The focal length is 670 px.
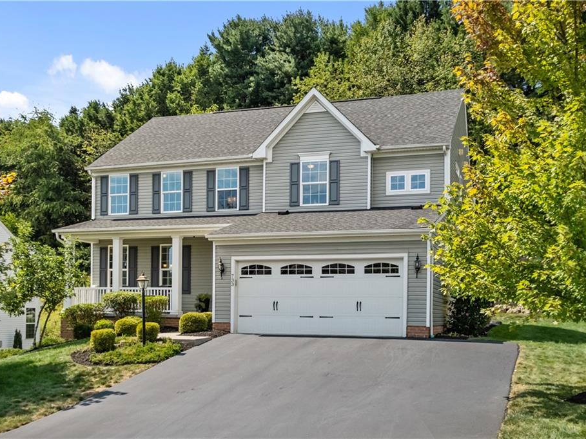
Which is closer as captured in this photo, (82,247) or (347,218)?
(347,218)

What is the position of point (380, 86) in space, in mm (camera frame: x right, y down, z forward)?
(5029, -7697, 39007)

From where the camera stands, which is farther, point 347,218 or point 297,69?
point 297,69

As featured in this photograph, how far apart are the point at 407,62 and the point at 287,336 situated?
82.3 feet

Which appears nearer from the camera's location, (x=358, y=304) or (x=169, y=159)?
(x=358, y=304)

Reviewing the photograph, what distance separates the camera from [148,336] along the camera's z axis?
18943 millimetres

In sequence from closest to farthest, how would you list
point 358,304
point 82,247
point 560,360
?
point 560,360
point 358,304
point 82,247

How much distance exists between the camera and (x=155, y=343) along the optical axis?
60.7 ft

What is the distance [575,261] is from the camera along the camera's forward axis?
34.6 feet

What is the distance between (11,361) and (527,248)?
13.5 m

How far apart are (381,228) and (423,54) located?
22783mm

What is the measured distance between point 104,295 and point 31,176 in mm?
24037

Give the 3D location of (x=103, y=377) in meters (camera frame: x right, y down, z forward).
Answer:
(-4.49, 3.75, 15.85)

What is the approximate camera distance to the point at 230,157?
24.7 m

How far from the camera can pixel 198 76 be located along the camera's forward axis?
50.8 meters

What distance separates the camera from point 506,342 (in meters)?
18.3

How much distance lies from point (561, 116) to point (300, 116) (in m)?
12.5

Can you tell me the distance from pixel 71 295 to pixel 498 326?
13.8 m

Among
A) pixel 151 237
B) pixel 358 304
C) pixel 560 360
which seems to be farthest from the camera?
pixel 151 237

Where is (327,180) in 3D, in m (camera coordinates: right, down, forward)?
(1.17, -1.34, 23.07)

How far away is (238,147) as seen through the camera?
25.4m

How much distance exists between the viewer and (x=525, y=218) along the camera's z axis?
39.0 ft

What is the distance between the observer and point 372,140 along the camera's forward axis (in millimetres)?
22883
